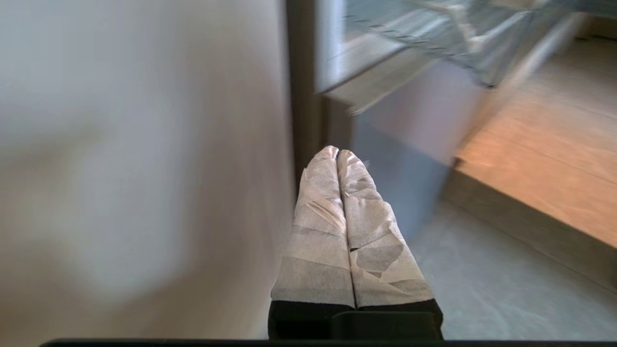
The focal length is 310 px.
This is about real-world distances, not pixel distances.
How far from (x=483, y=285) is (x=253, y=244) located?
0.913 m

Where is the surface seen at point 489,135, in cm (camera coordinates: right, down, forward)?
(91.6, -22.1, 158.7)

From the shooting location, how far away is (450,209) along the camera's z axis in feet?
4.157

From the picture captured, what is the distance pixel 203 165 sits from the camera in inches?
13.04

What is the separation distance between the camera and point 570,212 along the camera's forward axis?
1247 mm

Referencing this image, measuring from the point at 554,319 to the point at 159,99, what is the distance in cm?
124.5

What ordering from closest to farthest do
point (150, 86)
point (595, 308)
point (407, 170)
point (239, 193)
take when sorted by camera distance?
point (150, 86) < point (239, 193) < point (407, 170) < point (595, 308)

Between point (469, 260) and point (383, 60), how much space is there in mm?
950

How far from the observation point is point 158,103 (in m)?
0.260

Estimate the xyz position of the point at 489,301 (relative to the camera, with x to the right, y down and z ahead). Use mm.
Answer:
(587, 397, 1013)

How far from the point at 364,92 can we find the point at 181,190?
25.2cm

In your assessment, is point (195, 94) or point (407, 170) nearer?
point (195, 94)

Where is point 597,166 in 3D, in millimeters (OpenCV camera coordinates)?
(1319, -58, 1423)

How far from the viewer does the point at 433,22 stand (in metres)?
0.406

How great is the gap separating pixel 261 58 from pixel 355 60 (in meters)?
0.149

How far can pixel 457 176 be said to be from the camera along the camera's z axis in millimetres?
1388

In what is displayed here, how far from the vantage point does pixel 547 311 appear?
3.243 ft

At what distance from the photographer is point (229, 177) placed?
0.374 m

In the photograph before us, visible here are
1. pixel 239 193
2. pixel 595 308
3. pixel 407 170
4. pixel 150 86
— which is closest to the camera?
pixel 150 86

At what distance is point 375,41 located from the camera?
0.404 metres

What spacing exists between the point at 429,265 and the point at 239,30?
1045 millimetres

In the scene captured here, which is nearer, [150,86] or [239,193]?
[150,86]

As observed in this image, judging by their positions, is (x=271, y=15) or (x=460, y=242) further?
(x=460, y=242)
